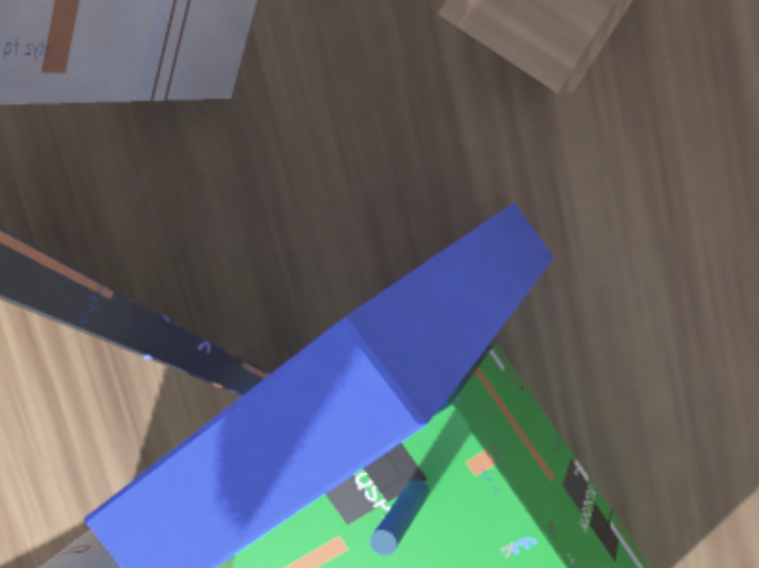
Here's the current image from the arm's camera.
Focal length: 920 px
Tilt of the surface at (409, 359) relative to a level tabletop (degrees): 90
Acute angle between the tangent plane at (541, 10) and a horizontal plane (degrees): 0
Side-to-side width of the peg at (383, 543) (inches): 0.2
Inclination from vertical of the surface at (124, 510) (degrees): 89
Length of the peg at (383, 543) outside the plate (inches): 1.0
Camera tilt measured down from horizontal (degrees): 69
